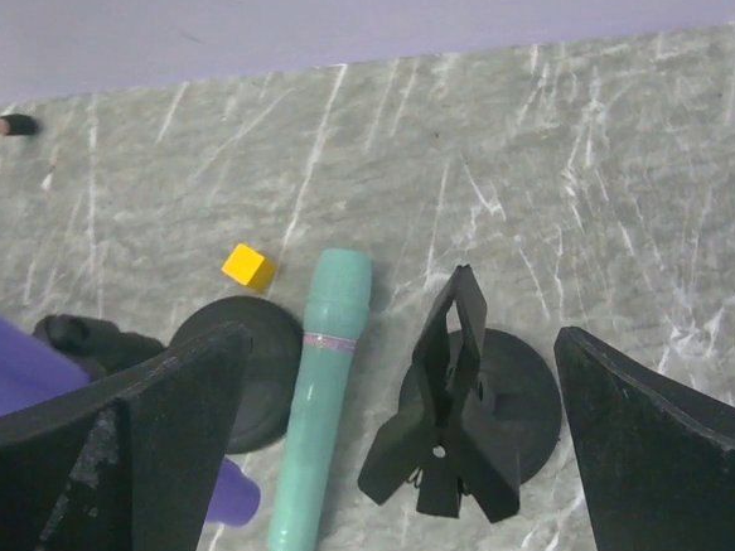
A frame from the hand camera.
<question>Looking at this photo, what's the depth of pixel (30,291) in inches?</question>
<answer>19.2</answer>
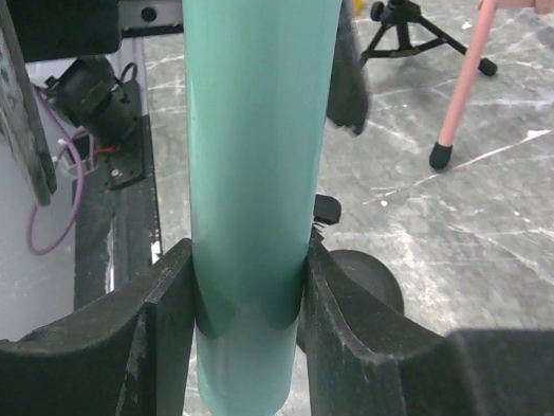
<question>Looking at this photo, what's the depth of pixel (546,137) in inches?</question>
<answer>17.8</answer>
